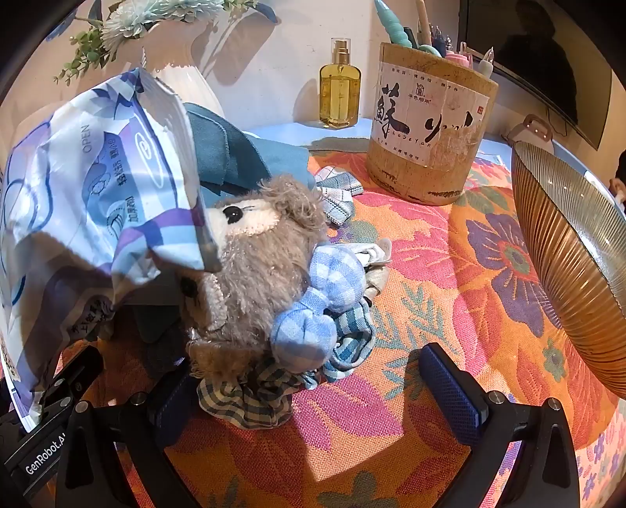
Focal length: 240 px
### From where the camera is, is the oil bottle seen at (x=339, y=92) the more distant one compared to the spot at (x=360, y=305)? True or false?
True

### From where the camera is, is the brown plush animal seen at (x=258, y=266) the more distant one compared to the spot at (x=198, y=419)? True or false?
False

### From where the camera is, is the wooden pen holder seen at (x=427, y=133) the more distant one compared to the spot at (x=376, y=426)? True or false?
True

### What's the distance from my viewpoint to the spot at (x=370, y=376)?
10.3 cm

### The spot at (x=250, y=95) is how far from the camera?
26.8 cm

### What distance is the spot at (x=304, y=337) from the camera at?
6.3 cm

